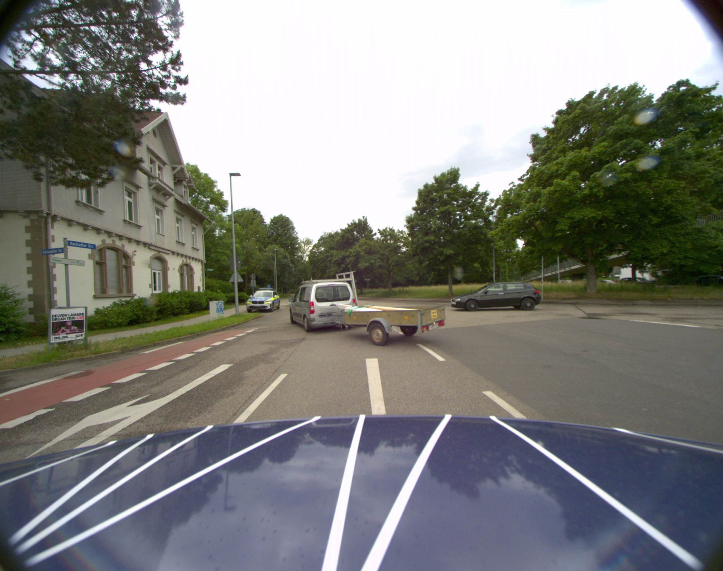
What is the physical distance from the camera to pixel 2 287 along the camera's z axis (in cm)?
941

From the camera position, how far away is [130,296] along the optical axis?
47.6 feet

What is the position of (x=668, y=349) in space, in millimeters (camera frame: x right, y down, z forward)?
(6642, 1326, 5523)

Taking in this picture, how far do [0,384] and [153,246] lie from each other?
1388 cm

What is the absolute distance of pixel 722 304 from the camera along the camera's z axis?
13.1 meters

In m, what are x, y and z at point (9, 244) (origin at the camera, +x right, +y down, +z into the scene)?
(-13.20, -1.63, 9.50)

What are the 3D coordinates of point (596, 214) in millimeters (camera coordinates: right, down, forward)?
(12705, -4002, 13816)

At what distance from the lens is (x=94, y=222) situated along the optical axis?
12133 millimetres

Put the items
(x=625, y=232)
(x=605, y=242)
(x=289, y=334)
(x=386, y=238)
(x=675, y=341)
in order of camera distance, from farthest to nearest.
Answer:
(x=386, y=238) > (x=605, y=242) > (x=625, y=232) > (x=289, y=334) > (x=675, y=341)

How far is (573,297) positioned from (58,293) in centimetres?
2872

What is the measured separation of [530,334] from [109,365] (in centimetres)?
1123

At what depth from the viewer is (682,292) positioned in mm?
16739

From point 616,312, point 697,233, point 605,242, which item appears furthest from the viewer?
point 605,242

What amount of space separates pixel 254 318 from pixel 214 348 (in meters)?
7.81

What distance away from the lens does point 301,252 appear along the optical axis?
71.0 metres

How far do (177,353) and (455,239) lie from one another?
25109mm

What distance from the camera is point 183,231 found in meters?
21.3

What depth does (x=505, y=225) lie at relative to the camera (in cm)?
1661

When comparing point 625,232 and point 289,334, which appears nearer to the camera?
point 289,334

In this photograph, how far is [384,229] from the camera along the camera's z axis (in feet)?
109

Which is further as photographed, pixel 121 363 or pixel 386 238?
pixel 386 238

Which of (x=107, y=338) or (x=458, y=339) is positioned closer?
(x=458, y=339)

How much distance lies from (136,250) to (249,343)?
42.6 ft
